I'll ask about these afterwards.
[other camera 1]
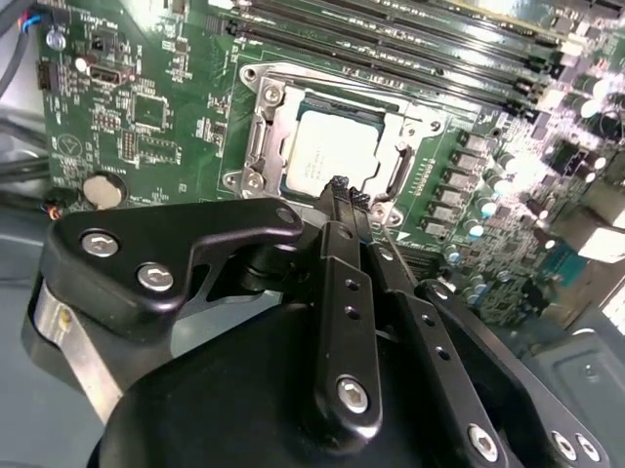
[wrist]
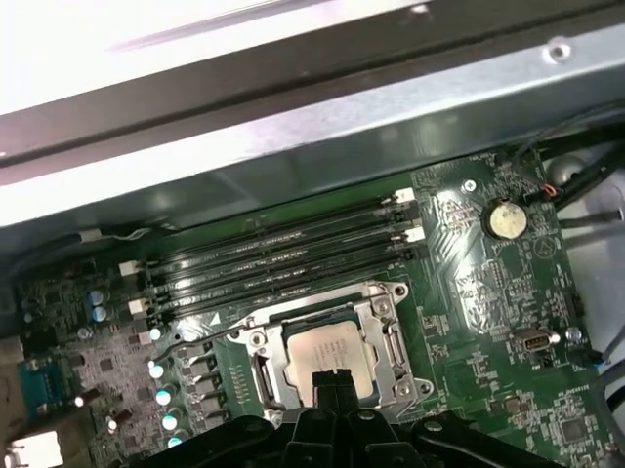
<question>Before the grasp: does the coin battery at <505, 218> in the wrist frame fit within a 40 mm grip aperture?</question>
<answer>Yes</answer>
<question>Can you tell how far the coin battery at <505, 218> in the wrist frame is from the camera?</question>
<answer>The camera is 208 mm from the coin battery at <505, 218> in the wrist frame.</answer>
